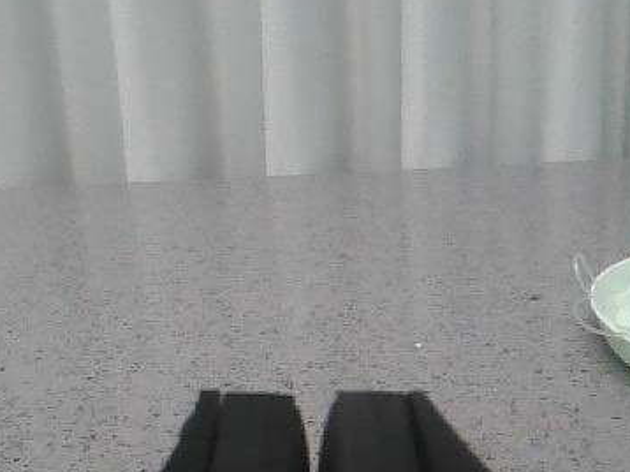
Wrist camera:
Less than 2 metres from the camera: is that where the point at (x=48, y=187) is? Return a boolean. Answer: True
Give me the range from the camera to the point at (x=298, y=379). Measure in meters. Round it. Reply in plain English. Answer: The range from the camera to the point at (x=298, y=379) is 0.39 metres.
is the point at (x=99, y=125) closer than 1.5 metres to the camera
Return a boolean. Answer: True
Quick one: depth of the point at (x=542, y=305) (meters)? Round it. Reply in plain English. Answer: The estimated depth of the point at (x=542, y=305) from the camera is 0.46 metres.
Which one's nearer, the point at (x=352, y=361) or the point at (x=361, y=155)? Reply in plain English. Answer: Of the two, the point at (x=352, y=361) and the point at (x=361, y=155), the one nearest the camera is the point at (x=352, y=361).
